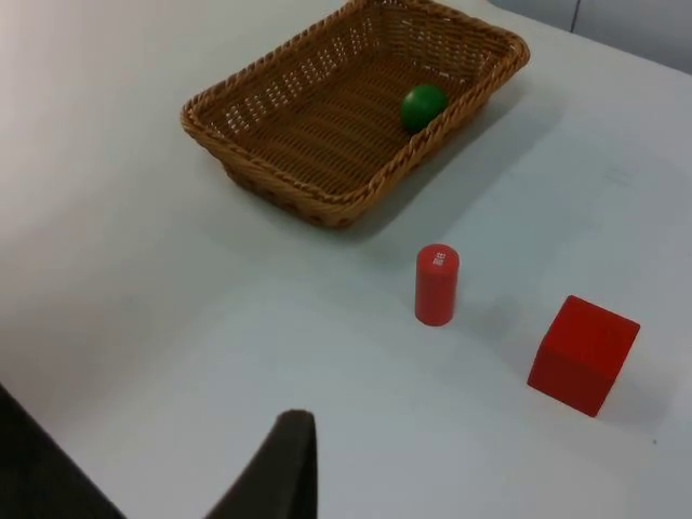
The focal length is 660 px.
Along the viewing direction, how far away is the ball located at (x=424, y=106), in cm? 57.9cm
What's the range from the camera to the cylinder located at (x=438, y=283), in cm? 44.4cm
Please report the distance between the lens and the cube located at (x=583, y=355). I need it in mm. 401mm
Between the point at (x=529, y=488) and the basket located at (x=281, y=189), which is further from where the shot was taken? the basket located at (x=281, y=189)
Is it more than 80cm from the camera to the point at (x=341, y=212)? no
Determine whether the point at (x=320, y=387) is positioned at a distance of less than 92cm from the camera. yes
